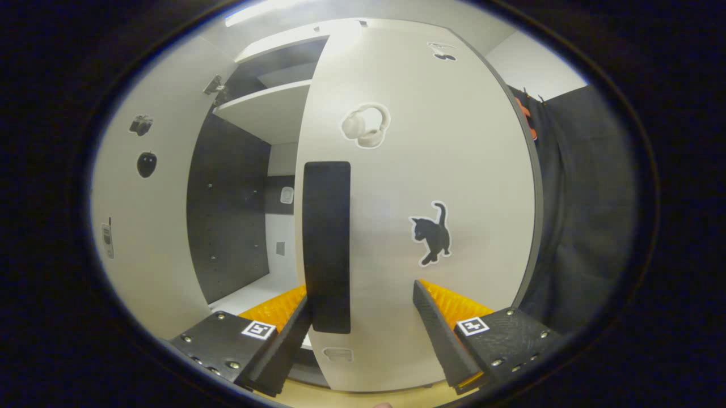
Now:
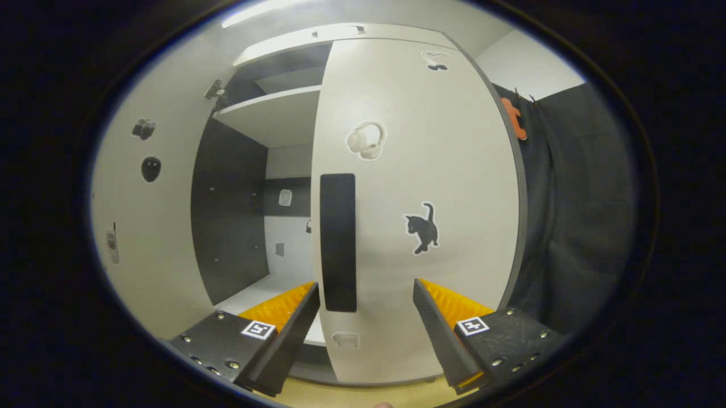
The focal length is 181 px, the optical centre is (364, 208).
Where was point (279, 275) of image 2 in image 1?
[279, 274]
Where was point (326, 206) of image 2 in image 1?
[316, 198]
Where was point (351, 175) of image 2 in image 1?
[346, 164]
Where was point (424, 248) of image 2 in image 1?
[430, 250]
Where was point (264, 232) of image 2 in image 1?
[265, 230]
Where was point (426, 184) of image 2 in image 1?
[433, 176]
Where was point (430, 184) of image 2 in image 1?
[437, 176]
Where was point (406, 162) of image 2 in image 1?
[410, 152]
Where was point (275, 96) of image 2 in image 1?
[274, 90]
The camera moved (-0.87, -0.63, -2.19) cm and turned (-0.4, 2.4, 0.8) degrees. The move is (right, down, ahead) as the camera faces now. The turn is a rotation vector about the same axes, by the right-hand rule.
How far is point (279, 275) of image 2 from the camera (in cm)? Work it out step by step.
In image 1: (279, 274)
Lens distortion: too large to triangulate
Depth: about 45.3 cm
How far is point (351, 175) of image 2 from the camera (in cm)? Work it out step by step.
In image 1: (346, 164)
Lens distortion: too large to triangulate
Depth: about 14.2 cm
